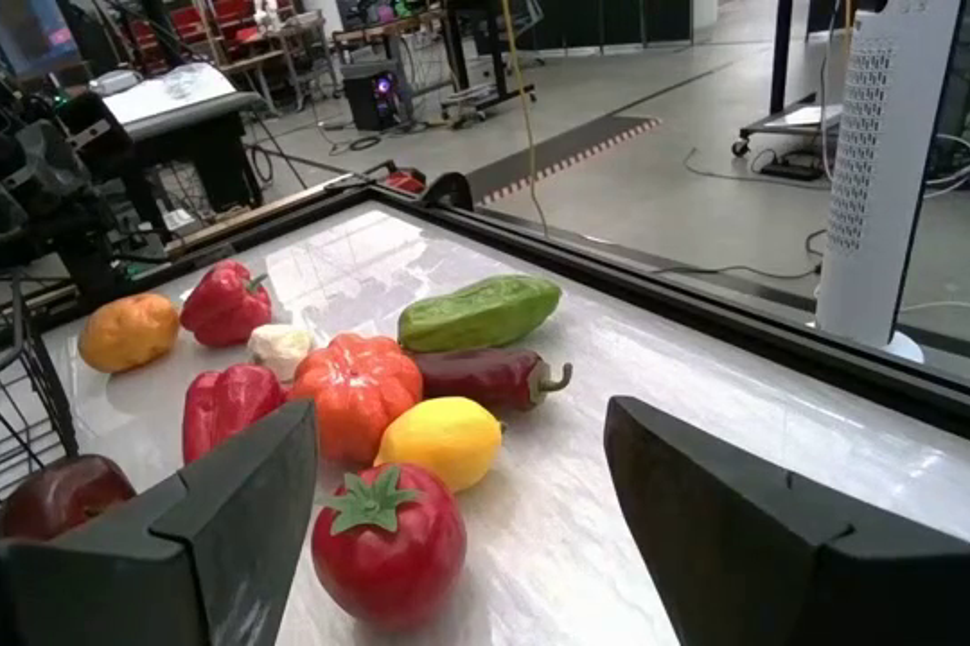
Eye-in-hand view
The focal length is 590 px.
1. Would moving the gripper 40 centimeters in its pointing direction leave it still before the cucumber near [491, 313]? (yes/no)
no
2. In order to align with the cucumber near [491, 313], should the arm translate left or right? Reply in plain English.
To reach the cucumber near [491, 313], the hand has to go right.
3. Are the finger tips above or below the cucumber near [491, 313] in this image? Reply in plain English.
In the image, the finger tips are below the cucumber near [491, 313].
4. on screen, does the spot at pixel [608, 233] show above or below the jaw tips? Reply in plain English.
The spot at pixel [608, 233] appears above the jaw tips in the picture.
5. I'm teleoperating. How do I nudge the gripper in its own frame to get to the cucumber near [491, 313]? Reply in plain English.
The hand-frame displacement from the fingertips to the cucumber near [491, 313] is 4.8 centimeters right, 8.3 centimeters down and 30.5 centimeters forward.
